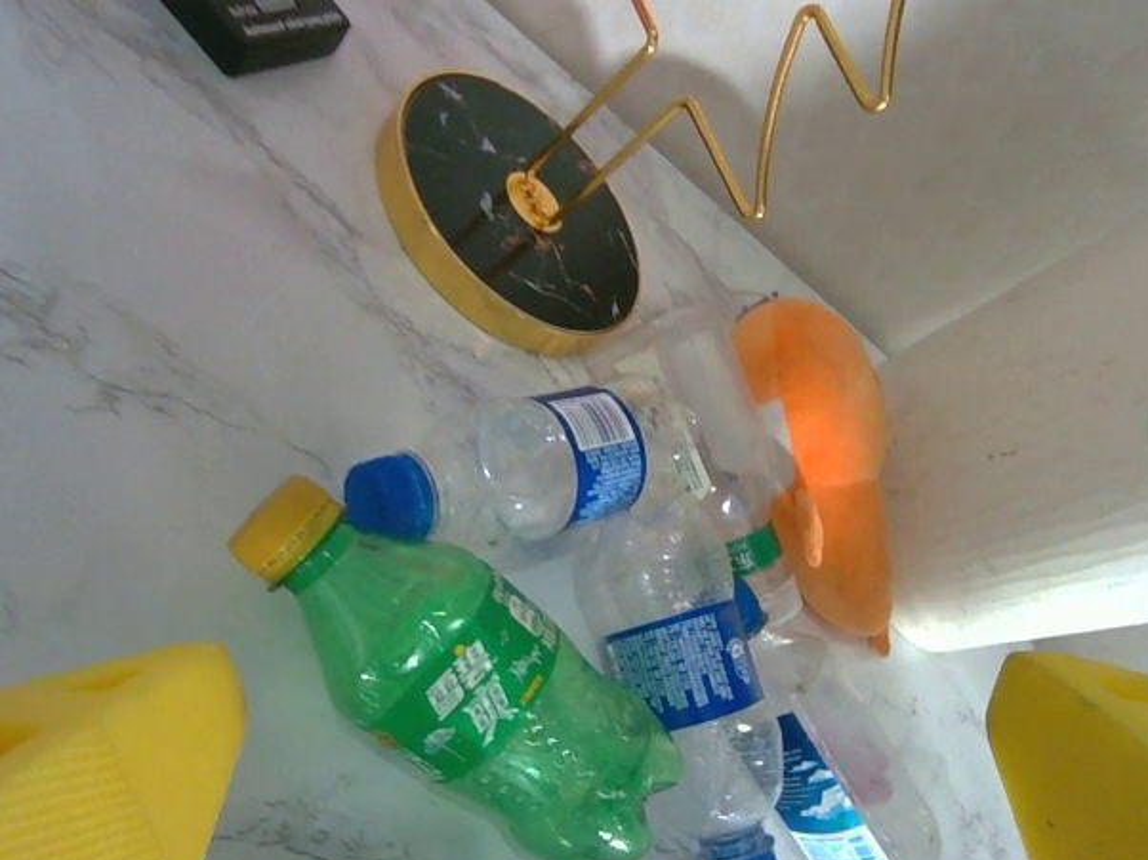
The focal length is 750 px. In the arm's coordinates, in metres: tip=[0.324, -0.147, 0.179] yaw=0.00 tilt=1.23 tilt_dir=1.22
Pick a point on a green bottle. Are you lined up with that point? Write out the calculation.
Green bottle: pixel (443, 662)
Where the gripper would land if lowered straight down: (178, 804)
Gap right in the picture ≈ 0.043 m
Gap up in the picture ≈ 0.037 m
Picture right, in the arm's axes = (cos(yaw), sin(yaw)) = (cos(0.00), sin(0.00)) = (1.000, 0.000)
Picture up, in the arm's axes = (-sin(yaw), cos(yaw)) = (0.000, 1.000)
Move = gap right × picture right + gap up × picture up = 0.043 × (1.000, 0.000) + 0.037 × (0.000, 1.000) = (0.043, 0.037) m
New position = tip + move = (0.324, -0.147) + (0.043, 0.037) = (0.367, -0.110) m
Length of the move = √(0.043² + 0.037²) = 0.057 m
Lined up (within 0.02 m)? 0.057 ≥ 0.02, so no
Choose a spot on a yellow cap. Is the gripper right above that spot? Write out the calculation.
Yellow cap: pixel (298, 513)
Where the gripper would land if lowered straight down: (178, 804)
Gap right in the picture ≈ -0.004 m
Gap up in the picture ≈ 0.069 m
Picture right, in the arm's axes = (cos(yaw), sin(yaw)) = (cos(0.00), sin(0.00)) = (1.000, 0.000)
Picture up, in the arm's axes = (-sin(yaw), cos(yaw)) = (0.000, 1.000)
Move = gap right × picture right + gap up × picture up = -0.004 × (1.000, 0.000) + 0.069 × (0.000, 1.000) = (-0.004, 0.069) m
New position = tip + move = (0.324, -0.147) + (-0.004, 0.069) = (0.320, -0.078) m
Length of the move = √((-0.004)² + 0.069²) = 0.069 m
Lined up (within 0.02 m)? 0.069 ≥ 0.02, so no
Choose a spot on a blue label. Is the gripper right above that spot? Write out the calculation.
Blue label: pixel (689, 662)
Where the gripper would land if lowered straight down: (178, 804)
Gap right in the picture ≈ 0.150 m
Gap up in the picture ≈ 0.061 m
Picture right, in the arm's axes = (cos(yaw), sin(yaw)) = (cos(0.00), sin(0.00)) = (1.000, 0.000)
Picture up, in the arm's axes = (-sin(yaw), cos(yaw)) = (0.000, 1.000)
Move = gap right × picture right + gap up × picture up = 0.150 × (1.000, 0.000) + 0.061 × (0.000, 1.000) = (0.150, 0.061) m
New position = tip + move = (0.324, -0.147) + (0.150, 0.061) = (0.474, -0.086) m
Length of the move = √(0.150² + 0.061²) = 0.162 m
Lined up (within 0.02 m)? 0.162 ≥ 0.02, so no
